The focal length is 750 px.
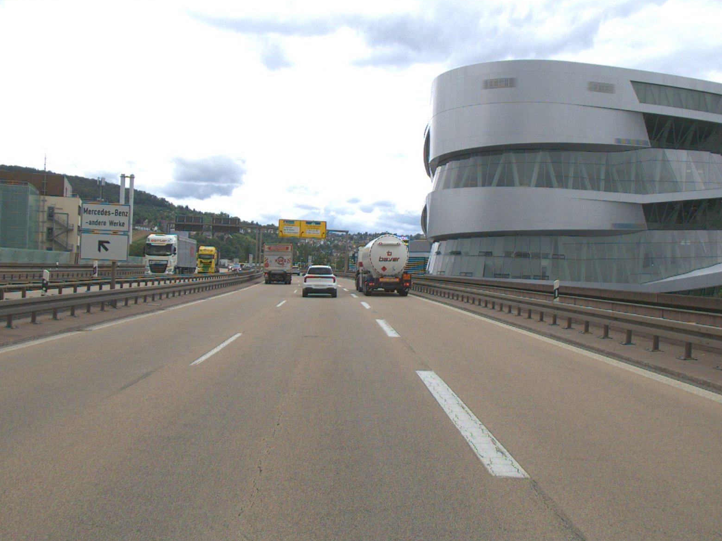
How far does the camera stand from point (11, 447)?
641 cm

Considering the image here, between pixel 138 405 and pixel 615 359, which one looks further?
pixel 615 359

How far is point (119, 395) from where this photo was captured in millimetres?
8908

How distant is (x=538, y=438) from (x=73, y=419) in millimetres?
4538

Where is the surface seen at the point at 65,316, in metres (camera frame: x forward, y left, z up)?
(20.17, 7.97, -1.18)

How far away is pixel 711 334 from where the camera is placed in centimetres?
1187

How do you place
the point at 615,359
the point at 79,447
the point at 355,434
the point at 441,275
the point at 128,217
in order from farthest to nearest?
the point at 441,275, the point at 128,217, the point at 615,359, the point at 355,434, the point at 79,447

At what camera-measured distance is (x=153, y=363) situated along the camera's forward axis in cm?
1186

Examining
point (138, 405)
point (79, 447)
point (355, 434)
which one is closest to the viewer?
point (79, 447)

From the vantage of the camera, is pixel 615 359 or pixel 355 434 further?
pixel 615 359

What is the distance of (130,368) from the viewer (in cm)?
1139

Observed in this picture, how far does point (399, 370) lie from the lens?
11.7 metres

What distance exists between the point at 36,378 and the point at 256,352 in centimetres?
434

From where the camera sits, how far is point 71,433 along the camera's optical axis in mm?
6927

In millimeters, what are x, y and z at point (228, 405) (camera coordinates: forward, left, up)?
(8475, 1503, -1458)

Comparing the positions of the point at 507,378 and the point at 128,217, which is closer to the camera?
the point at 507,378

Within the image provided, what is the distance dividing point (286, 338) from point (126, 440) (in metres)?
9.79

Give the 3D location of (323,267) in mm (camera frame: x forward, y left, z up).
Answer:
(39562, 1977, 130)

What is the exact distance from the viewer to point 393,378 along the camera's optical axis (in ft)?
35.2

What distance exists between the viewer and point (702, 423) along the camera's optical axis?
7.84m

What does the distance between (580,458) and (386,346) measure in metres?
8.90

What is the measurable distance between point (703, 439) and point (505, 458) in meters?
2.17

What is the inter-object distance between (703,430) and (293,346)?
8.67 metres
